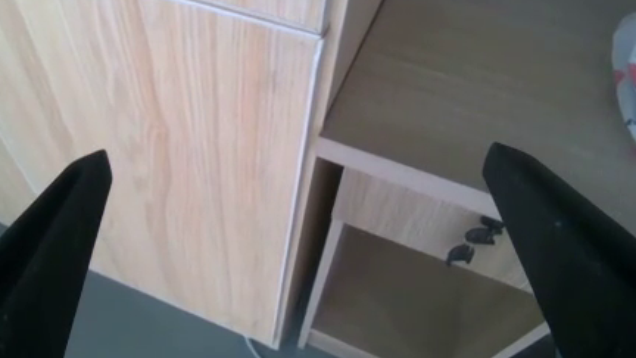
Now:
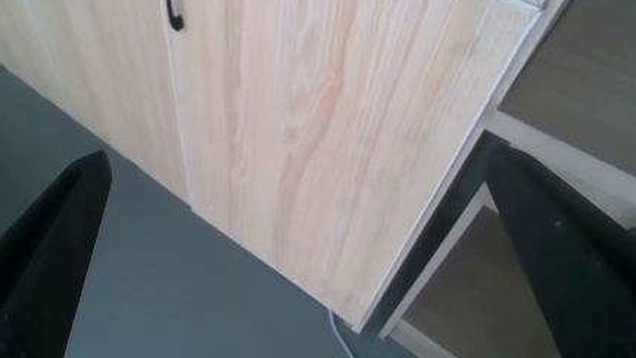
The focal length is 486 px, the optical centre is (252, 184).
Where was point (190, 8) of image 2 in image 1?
out of view
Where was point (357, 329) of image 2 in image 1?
[274, 346]
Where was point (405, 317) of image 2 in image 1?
[315, 327]
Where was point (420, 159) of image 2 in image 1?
[267, 191]
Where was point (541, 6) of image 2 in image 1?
[320, 34]
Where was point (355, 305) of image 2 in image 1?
[263, 327]
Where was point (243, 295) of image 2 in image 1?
[153, 340]
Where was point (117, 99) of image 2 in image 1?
out of view
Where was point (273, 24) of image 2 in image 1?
[77, 79]
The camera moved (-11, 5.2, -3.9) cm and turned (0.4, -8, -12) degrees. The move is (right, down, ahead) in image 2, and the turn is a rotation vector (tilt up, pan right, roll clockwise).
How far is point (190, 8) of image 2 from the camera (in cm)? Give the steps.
Same point in image 1: out of view, so can't triangulate
Estimated depth ≈ 64.0 cm
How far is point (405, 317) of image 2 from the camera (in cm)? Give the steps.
Same point in image 1: (315, 327)
Lens distortion: small
Without the rotation = (315, 327) rotated by (-0.4, 8, 12) degrees = (353, 352)
Parallax in x = 353 − 405 = -52 px
Pixels from centre = 353 − 252 = 101 px
Depth = (focal length × move right − pixels from centre × move ahead) / parallax = (486 × (-11) − 101 × (-3.9)) / (-52) = (-5346 − (-393.9)) / (-52) = -4952.1 / (-52) = 95.2 cm
